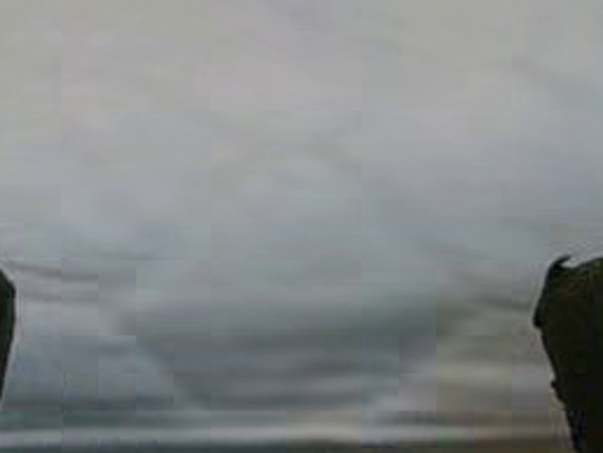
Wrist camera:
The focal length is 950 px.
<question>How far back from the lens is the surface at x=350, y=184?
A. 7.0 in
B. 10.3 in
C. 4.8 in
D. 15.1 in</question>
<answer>D</answer>
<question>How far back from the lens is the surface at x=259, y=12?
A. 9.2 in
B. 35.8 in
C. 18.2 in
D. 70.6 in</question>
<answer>C</answer>
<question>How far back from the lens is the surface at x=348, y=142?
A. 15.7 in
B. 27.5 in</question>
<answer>A</answer>
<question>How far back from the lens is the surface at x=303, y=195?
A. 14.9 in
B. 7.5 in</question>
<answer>A</answer>
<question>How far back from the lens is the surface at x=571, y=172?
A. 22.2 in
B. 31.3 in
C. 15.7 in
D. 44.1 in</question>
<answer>C</answer>
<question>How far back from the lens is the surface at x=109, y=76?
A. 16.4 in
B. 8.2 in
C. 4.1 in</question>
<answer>A</answer>
